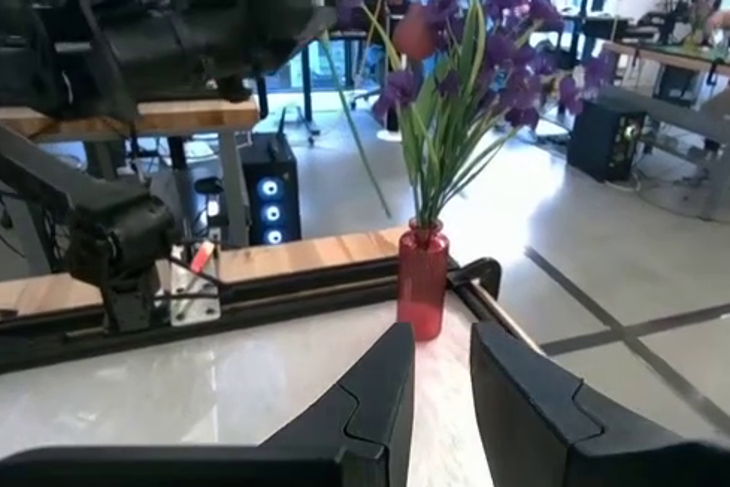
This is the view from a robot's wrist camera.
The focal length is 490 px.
How wide does the hand have to open to take the vase at x=421, y=281, in cm? No need to be exact.
=> 5 centimetres.
So how far away from us is the vase at x=421, y=281 in this picture, in cm? No need to be exact.
=> 49 centimetres.
